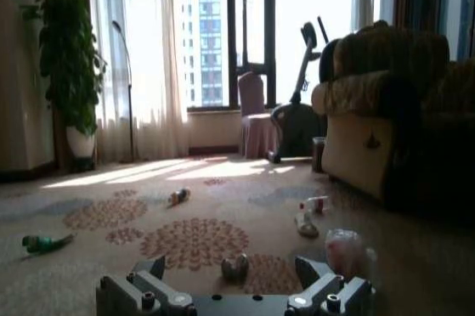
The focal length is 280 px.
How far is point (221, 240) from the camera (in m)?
1.46
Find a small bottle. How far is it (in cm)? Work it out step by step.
Position in the image: (182, 194)
Endpoints: (168, 202), (189, 191)
Size in pixels = sqrt((189 - 168)**2 + (202 - 191)**2) = 24 px
Real size ~ 18.3 cm
Distance = focal length * real size / size in pixels = 280 * 18.3 / 24 = 213.5 cm
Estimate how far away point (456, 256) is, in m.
1.24
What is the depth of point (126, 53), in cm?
382.3
